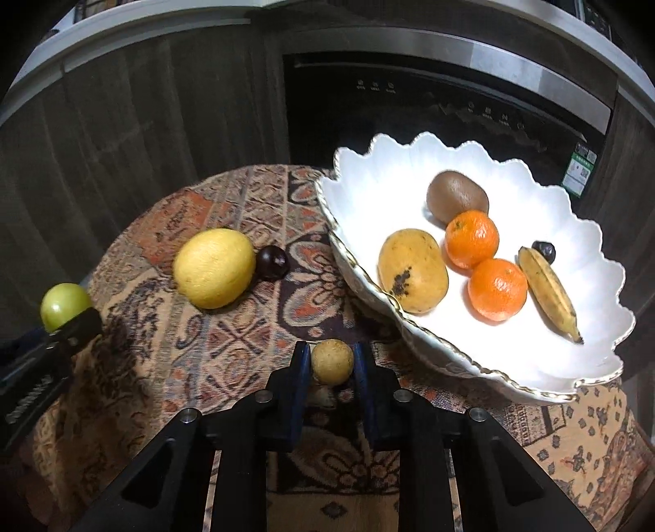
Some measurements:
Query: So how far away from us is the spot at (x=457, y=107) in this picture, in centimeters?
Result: The distance from the camera to the spot at (x=457, y=107) is 28.4 centimeters.
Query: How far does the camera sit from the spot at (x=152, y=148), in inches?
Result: The depth of the spot at (x=152, y=148) is 11.3 inches.
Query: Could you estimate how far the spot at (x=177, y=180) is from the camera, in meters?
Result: In this image, the depth of the spot at (x=177, y=180) is roughly 0.363 meters.
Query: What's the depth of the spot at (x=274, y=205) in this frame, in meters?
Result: The range from the camera to the spot at (x=274, y=205) is 0.262 meters.
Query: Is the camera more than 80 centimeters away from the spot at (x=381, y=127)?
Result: no
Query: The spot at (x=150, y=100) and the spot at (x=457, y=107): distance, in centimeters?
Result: Between the spot at (x=150, y=100) and the spot at (x=457, y=107), the distance is 47.5 centimeters.
